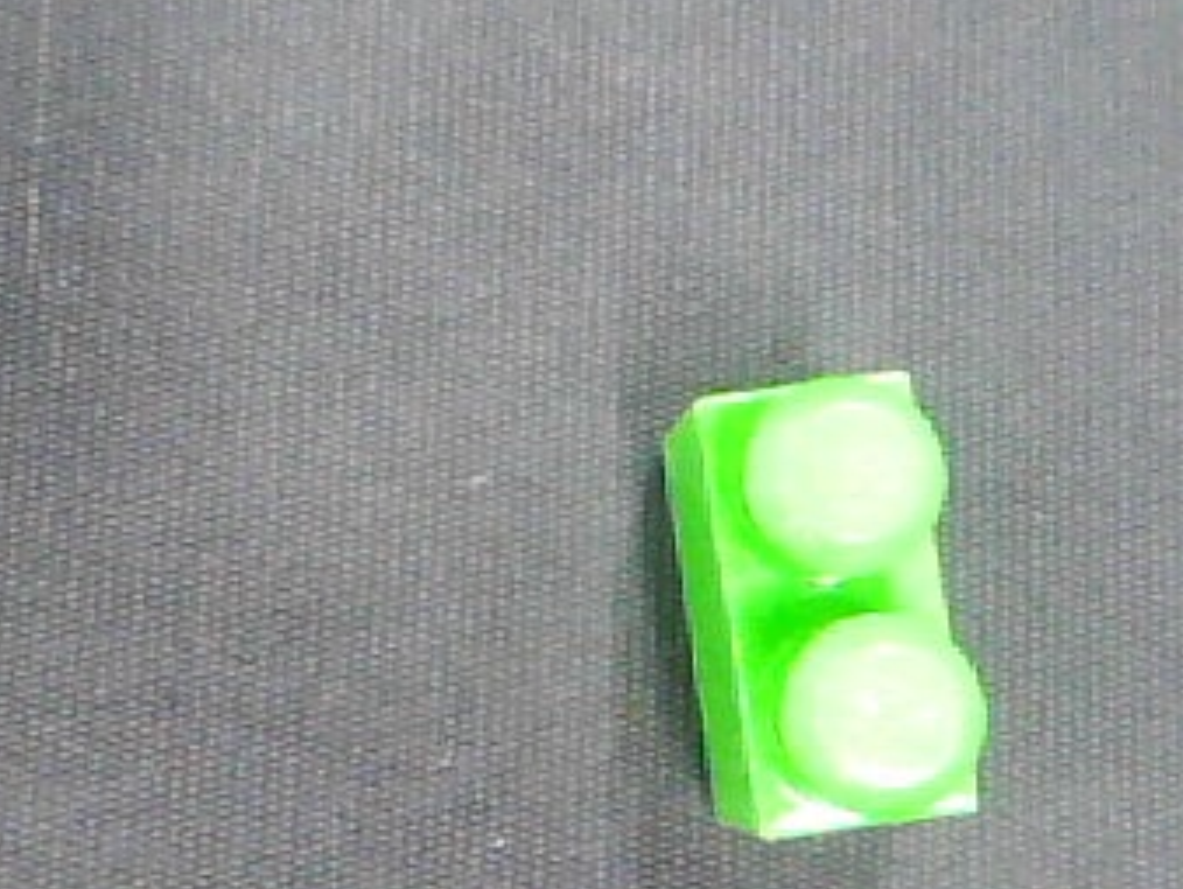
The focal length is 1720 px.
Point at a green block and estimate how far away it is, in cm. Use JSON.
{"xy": [841, 701], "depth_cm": 22.0}
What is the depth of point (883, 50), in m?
0.286
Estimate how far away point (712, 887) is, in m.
0.267
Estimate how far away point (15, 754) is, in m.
0.262
